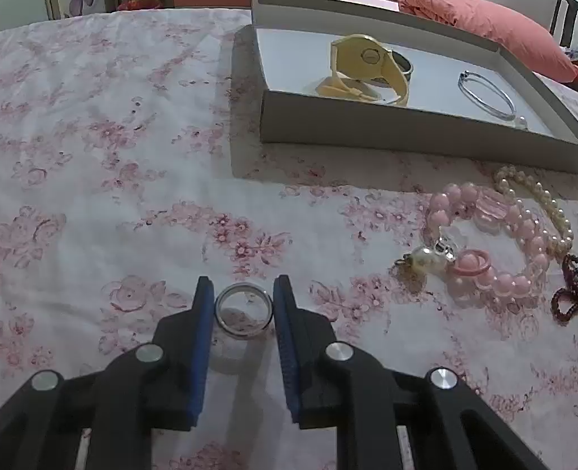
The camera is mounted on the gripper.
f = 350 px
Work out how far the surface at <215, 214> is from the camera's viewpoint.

16.0cm.

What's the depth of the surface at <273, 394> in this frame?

11.8cm.

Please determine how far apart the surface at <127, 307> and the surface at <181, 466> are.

6.6cm.

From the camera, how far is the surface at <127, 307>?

12.6cm.

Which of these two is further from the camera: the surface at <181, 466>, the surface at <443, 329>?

The surface at <443, 329>.

